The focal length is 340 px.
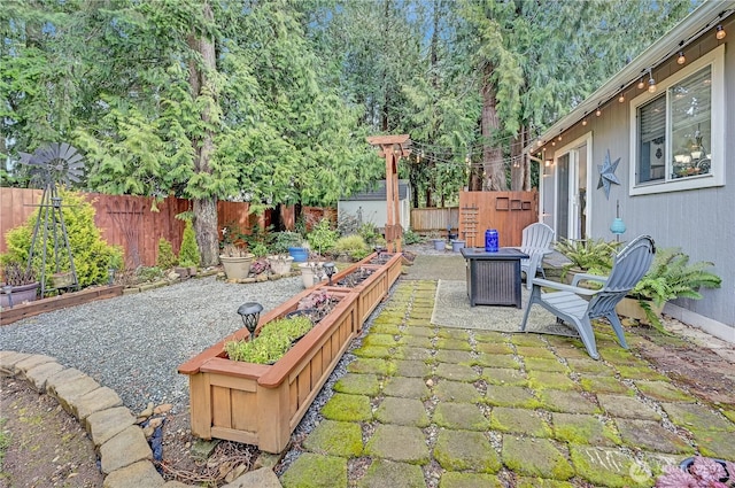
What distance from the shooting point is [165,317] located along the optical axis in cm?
382

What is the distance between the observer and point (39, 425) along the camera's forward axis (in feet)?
6.35

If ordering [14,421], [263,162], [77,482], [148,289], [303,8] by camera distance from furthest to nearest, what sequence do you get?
[303,8], [263,162], [148,289], [14,421], [77,482]

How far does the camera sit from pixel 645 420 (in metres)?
1.76

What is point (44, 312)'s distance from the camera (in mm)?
3975

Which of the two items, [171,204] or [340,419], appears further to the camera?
[171,204]

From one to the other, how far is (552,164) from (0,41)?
12.2 m

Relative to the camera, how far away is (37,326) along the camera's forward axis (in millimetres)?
3510

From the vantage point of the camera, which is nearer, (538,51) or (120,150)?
(120,150)

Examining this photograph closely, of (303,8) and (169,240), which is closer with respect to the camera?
(169,240)

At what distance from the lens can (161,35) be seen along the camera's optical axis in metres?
5.83

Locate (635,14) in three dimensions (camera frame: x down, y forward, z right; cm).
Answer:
(-655, 960, 765)

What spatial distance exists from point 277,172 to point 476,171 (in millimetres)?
9234

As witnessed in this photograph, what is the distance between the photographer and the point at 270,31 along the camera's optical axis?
7594mm

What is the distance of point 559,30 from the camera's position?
379 inches

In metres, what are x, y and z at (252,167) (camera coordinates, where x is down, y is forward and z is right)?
(-1.52, 6.65, -2.28)

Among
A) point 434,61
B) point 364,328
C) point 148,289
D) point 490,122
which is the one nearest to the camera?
point 364,328

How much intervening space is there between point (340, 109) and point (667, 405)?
337 inches

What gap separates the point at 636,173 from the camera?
430 centimetres

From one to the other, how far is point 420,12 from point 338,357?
14.4 metres

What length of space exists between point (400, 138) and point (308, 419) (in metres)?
5.60

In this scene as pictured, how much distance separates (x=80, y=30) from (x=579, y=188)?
373 inches

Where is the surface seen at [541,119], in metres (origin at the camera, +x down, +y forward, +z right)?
(-3.72, 10.09, 5.22)
